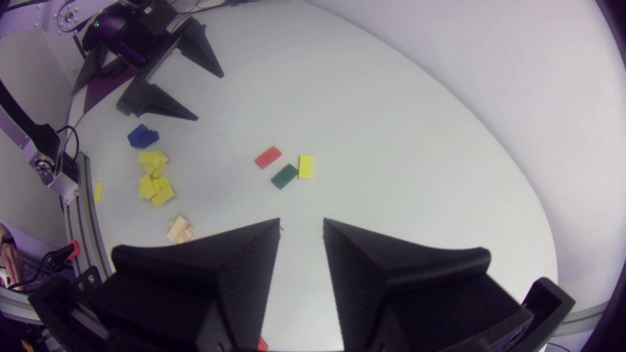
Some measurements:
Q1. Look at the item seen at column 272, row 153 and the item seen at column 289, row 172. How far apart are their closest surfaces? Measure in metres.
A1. 0.023 metres

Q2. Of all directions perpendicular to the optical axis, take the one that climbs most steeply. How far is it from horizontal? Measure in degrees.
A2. 27 degrees

